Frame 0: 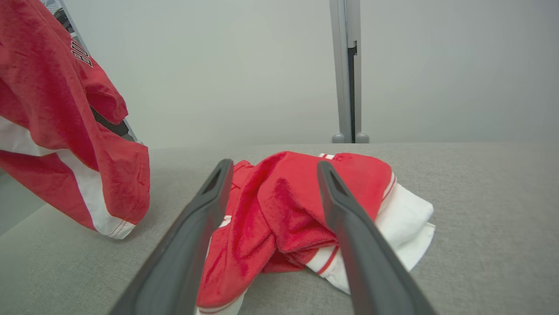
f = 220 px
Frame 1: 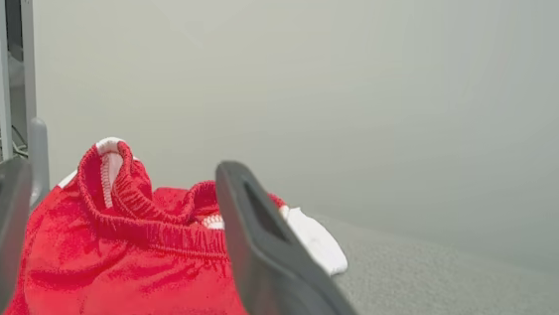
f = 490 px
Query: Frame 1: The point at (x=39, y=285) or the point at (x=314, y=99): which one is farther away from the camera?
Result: the point at (x=314, y=99)
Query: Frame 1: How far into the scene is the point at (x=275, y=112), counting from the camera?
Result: 80.0 cm
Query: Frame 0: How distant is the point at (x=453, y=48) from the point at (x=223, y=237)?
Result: 61.5 cm
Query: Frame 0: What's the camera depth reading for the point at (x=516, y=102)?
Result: 47.2 cm
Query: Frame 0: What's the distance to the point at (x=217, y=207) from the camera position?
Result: 8.4 cm
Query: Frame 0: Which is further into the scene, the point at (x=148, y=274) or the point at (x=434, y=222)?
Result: the point at (x=434, y=222)
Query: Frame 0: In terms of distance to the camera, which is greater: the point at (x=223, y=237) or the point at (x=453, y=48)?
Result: the point at (x=453, y=48)
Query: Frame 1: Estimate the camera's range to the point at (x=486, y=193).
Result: 78.0 cm
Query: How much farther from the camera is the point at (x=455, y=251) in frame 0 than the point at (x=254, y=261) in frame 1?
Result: 9.8 cm
